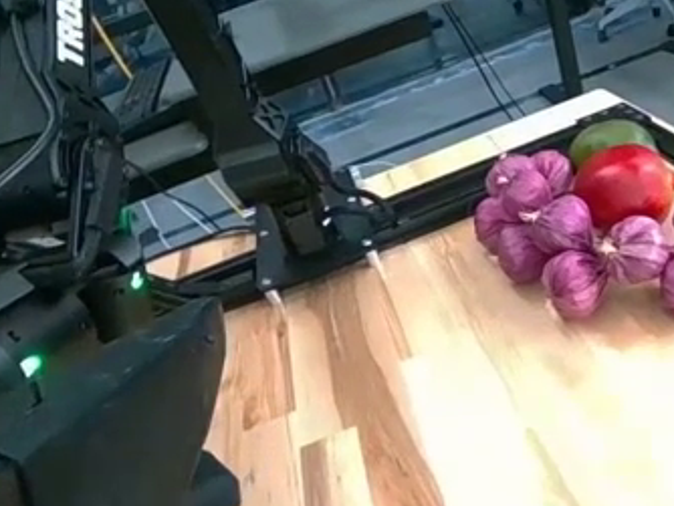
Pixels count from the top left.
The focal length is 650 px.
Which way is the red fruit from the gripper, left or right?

right

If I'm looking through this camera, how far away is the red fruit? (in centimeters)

52.5 centimetres

